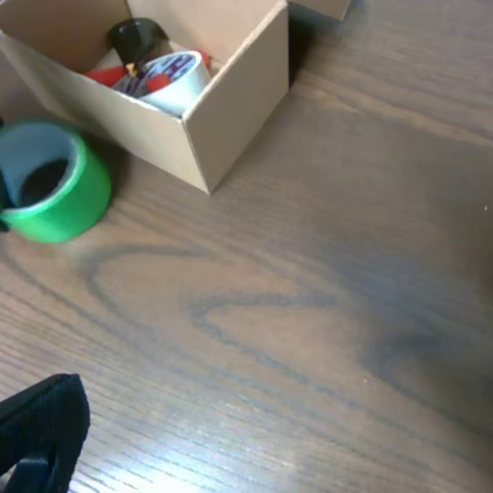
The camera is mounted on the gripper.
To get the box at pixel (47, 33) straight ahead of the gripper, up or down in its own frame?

The gripper should go up.

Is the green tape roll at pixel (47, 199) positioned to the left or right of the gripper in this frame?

From what I can see, left.

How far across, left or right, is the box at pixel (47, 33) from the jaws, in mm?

About 211mm to the left.

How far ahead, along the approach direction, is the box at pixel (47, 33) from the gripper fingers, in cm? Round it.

34cm forward.

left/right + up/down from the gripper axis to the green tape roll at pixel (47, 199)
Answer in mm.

Move 179mm to the left and 31mm down.

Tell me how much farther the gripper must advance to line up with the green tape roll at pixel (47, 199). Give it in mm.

About 229mm, forward only.

